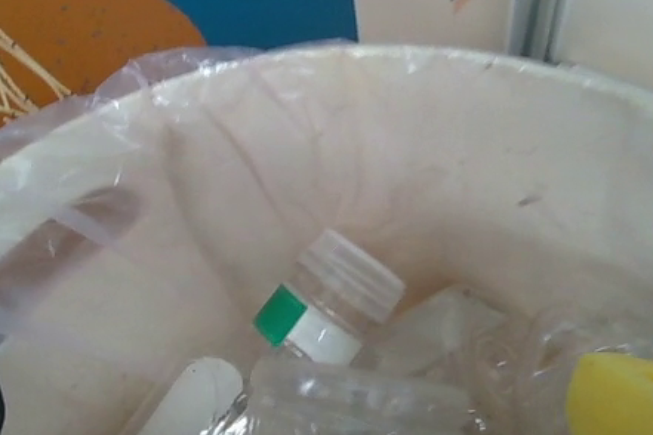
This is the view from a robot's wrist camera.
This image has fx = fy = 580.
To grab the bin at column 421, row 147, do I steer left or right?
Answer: right
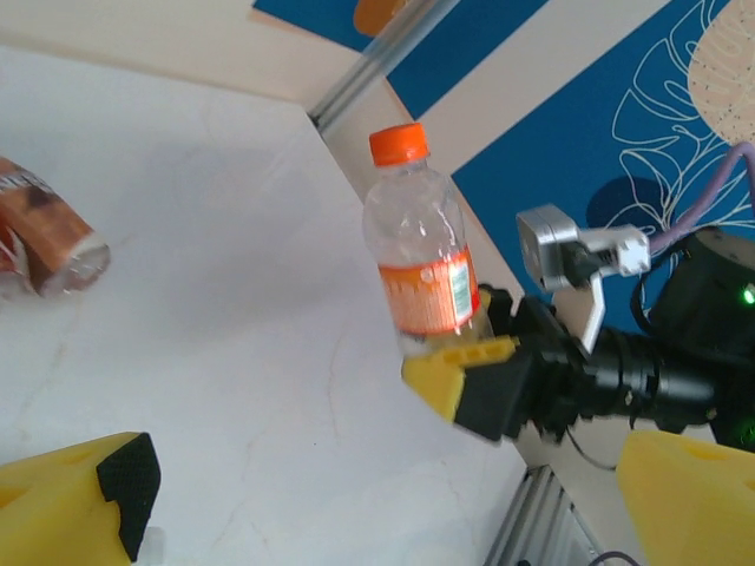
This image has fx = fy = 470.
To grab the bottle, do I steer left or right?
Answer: right
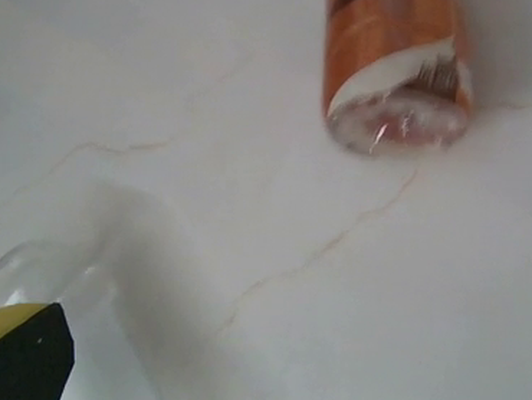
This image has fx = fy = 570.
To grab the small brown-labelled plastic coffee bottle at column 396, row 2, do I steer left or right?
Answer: right
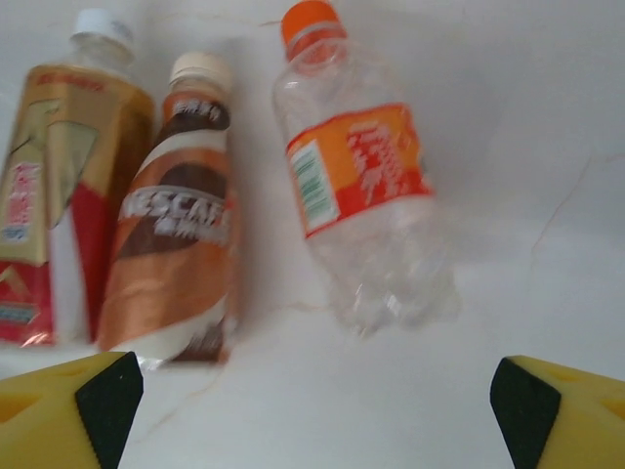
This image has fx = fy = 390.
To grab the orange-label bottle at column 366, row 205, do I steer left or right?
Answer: right
